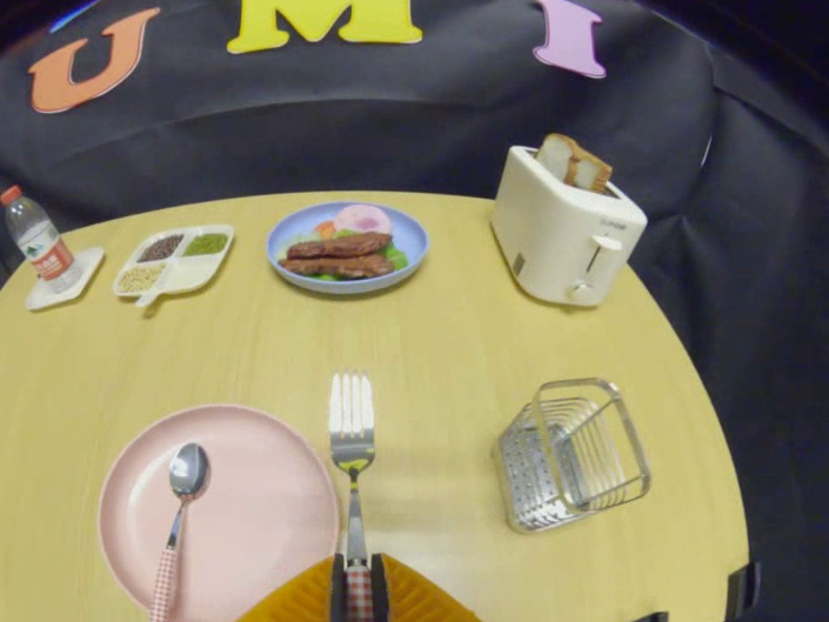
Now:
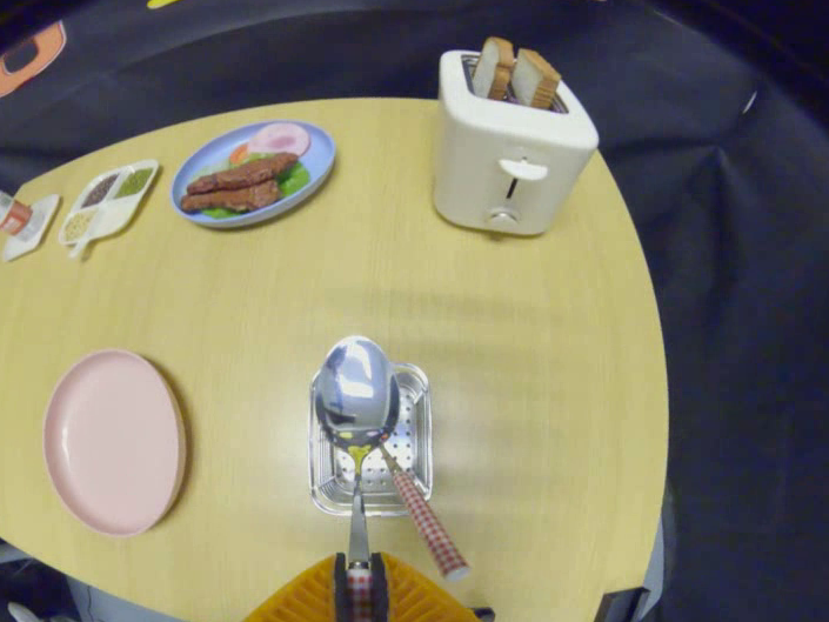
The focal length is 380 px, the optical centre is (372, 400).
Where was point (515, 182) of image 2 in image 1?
[595, 256]
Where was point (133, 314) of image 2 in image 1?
[230, 372]
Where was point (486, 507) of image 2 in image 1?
[635, 525]
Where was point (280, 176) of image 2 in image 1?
[383, 251]
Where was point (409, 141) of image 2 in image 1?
[475, 231]
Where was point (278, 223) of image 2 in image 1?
[390, 294]
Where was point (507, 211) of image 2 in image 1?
[586, 282]
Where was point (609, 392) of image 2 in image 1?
[681, 417]
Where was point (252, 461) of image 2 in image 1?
[418, 523]
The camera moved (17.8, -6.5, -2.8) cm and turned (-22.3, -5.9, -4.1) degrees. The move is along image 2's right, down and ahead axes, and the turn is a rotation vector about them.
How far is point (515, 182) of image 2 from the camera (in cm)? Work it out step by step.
Same point in image 1: (595, 256)
Lens distortion: too large to triangulate
Estimated depth ≈ 25.1 cm
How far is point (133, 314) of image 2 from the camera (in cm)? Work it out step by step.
Same point in image 1: (230, 372)
Lens distortion: too large to triangulate
Estimated depth ≈ 36.6 cm
